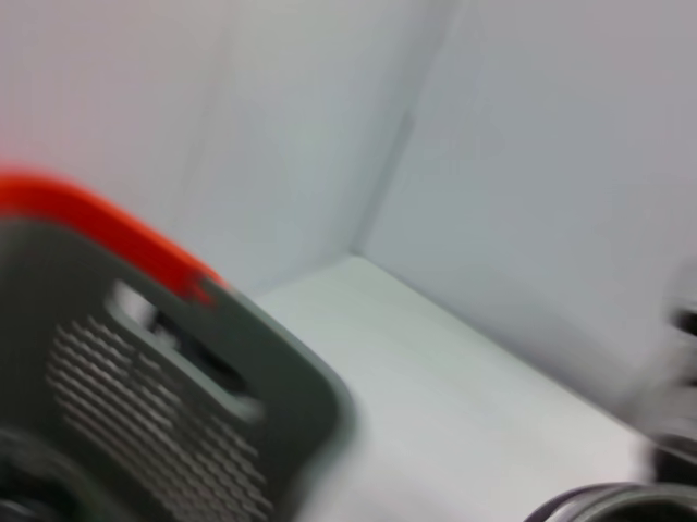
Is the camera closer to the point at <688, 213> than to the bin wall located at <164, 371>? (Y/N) N
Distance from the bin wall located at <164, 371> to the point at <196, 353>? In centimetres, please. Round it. 2 centimetres
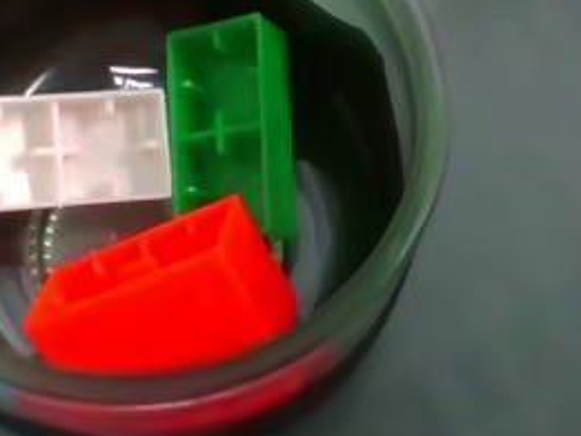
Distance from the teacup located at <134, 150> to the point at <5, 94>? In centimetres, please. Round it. 2 centimetres
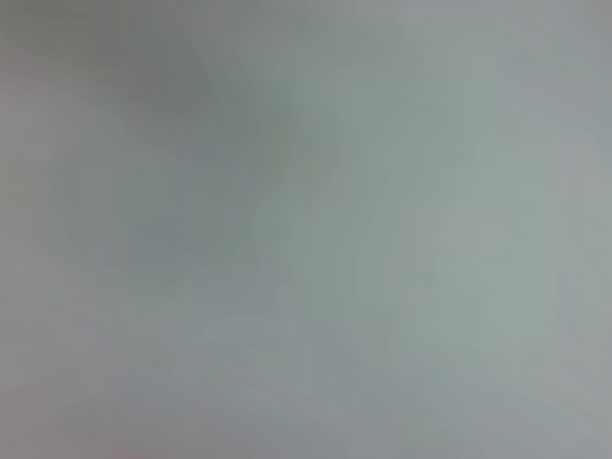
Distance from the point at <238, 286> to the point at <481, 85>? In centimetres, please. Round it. 10 centimetres
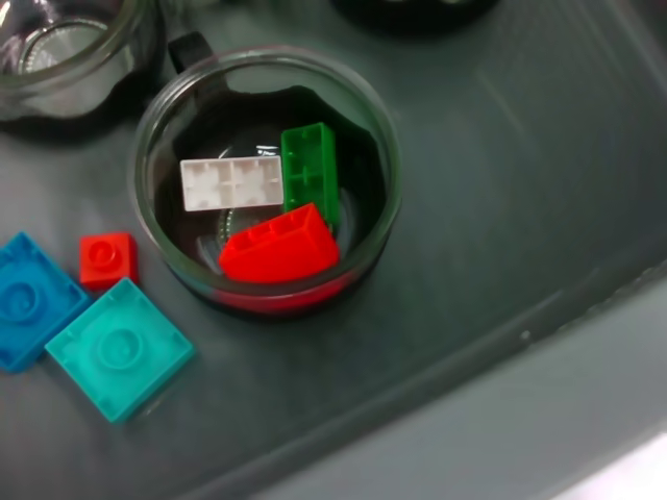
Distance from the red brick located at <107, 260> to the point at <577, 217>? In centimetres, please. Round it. 16 centimetres
